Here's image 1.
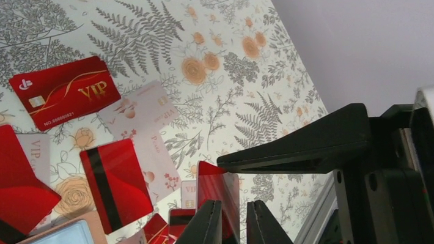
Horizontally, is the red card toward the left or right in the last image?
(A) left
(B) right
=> A
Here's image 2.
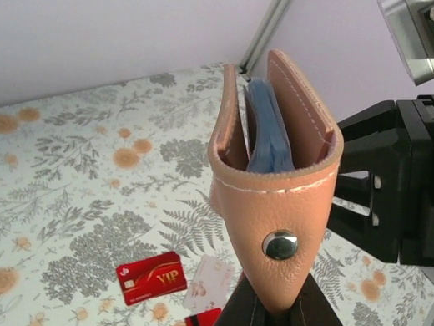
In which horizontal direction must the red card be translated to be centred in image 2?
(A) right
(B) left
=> A
